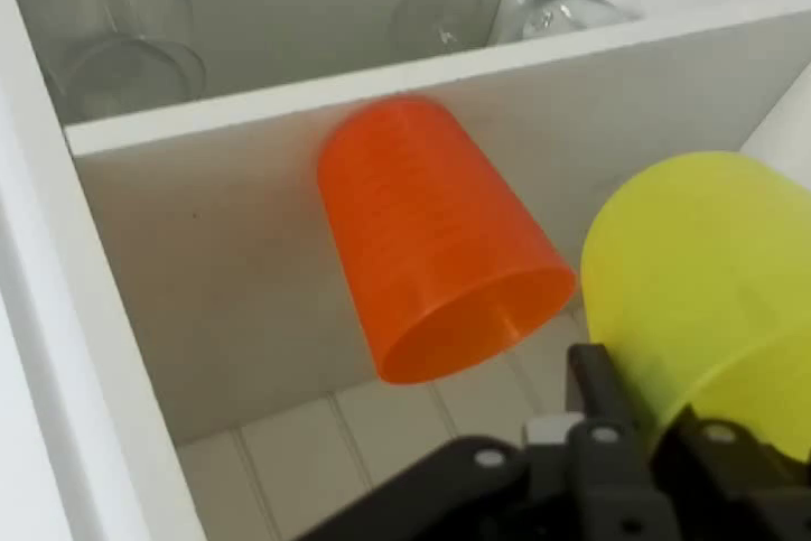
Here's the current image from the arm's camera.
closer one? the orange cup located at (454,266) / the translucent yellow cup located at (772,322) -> The translucent yellow cup.
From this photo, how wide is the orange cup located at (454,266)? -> 6.3 centimeters.
